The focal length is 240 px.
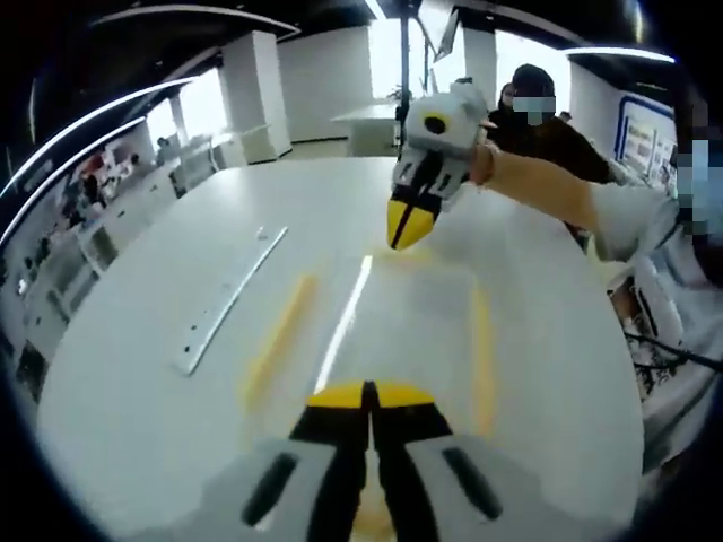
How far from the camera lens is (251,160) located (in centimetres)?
362.8

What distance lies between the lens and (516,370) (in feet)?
0.62

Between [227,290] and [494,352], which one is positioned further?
[227,290]

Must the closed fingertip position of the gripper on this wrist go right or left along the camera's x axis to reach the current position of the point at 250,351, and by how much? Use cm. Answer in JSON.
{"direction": "left", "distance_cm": 12.5}

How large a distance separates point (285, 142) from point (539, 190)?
15.279 feet

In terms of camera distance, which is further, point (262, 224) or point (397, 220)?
point (262, 224)

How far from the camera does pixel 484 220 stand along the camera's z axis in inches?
15.60

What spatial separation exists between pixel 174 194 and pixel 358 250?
227.3 centimetres

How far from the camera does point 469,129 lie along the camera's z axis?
196mm

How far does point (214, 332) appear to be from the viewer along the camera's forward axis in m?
0.25

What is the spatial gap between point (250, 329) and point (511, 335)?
0.30 meters

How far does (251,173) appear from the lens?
72.7 centimetres

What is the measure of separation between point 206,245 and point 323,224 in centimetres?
24.7

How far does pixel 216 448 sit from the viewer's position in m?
0.14

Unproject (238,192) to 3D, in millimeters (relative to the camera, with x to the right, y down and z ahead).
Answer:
(-370, -227, 595)

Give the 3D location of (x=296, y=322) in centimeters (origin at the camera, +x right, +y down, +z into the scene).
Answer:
(-7.9, 5.9, 25.8)

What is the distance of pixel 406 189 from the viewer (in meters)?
0.24

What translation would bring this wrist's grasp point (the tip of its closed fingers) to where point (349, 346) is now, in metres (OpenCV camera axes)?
(-0.014, 0.026, 0.108)

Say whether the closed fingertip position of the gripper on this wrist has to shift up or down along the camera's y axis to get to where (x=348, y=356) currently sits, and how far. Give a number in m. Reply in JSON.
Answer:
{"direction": "down", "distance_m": 0.034}

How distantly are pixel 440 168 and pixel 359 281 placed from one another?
0.17 meters

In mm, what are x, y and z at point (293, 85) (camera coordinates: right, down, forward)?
(-1439, -3638, 3460)

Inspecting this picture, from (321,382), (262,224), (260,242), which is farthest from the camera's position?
(262,224)

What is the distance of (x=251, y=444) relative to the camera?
153mm

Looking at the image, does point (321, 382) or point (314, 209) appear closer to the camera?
point (321, 382)

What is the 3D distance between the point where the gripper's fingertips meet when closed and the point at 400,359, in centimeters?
10.6

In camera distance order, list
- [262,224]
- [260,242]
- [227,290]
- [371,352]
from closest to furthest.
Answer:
[371,352] < [227,290] < [260,242] < [262,224]

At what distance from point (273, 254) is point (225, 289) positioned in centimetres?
9.5
